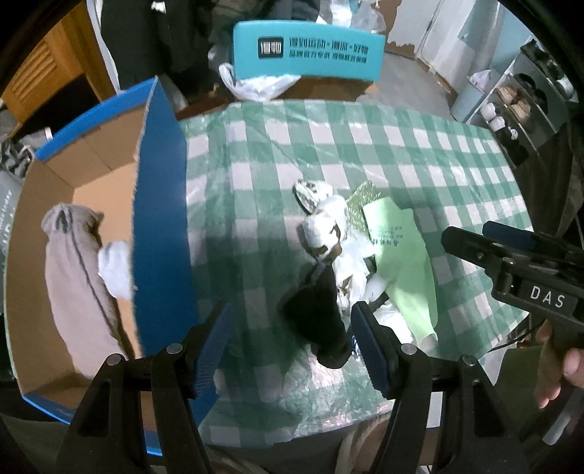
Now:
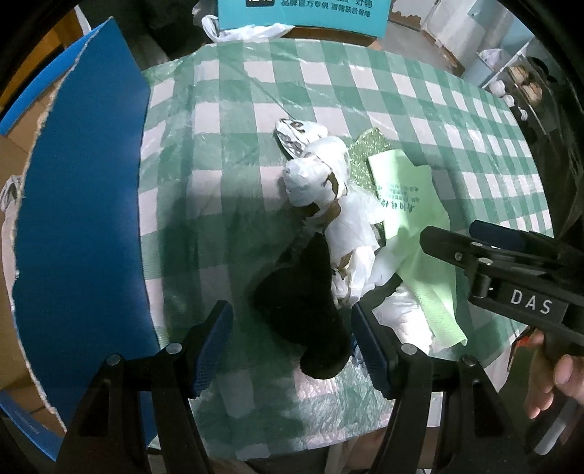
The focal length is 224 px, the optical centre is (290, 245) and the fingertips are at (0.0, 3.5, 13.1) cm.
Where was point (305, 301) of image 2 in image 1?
[319, 312]
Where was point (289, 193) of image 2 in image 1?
[308, 238]
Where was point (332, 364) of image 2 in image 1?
[339, 356]
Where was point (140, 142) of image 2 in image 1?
[184, 189]
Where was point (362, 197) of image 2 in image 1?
[358, 238]
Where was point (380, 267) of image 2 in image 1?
[371, 287]
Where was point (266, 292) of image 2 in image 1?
[292, 306]
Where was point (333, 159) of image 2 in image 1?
[337, 213]
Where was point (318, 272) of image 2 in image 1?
[329, 290]
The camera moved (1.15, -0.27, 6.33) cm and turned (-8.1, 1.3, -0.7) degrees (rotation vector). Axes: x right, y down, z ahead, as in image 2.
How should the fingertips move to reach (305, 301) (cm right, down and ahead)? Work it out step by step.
Match in image 1: (319, 312)
Lens distortion: too large to triangulate
Estimated depth ≈ 12.0 cm
Right of the camera = (x - centre x) × depth / focal length = (305 - 290) × 12.0 / 224 = 0.8 cm
Down from the camera = (y - centre y) × depth / focal length = (301 - 245) × 12.0 / 224 = 3.0 cm
Offset = (right, down, depth) - fingertips = (0.8, 3.0, 12.0) - (0.0, 3.5, 13.1) = (0.8, -0.5, -1.1) cm
Would the fingertips close on that exact spot? yes
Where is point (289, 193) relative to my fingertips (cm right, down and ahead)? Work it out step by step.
Match in image 1: (308, 238)
Lens distortion: small
Without the rotation = (308, 238) rotated by (8.1, -1.3, 0.7) degrees = (303, 206)
Disparity in x = 303 - 289 = 14 px
Pixels from centre = 303 - 290 = 13 px
Depth = (focal length × move right - pixels from centre × move ahead) / disparity = (224 × 1.15 - 13 × 6.33) / 14 = (257.6 - 82.29) / 14 = 175.31 / 14 = 12.5 cm
Right of the camera = (x - centre x) × depth / focal length = (289 - 290) × 12.5 / 224 = -0.1 cm
Down from the camera = (y - centre y) × depth / focal length = (193 - 245) × 12.5 / 224 = -2.9 cm
Offset = (right, down, depth) - fingertips = (-0.1, -2.9, 12.5) - (0.0, 3.5, 13.1) = (-0.1, -6.4, -0.6) cm
Would the fingertips close on that exact spot? no
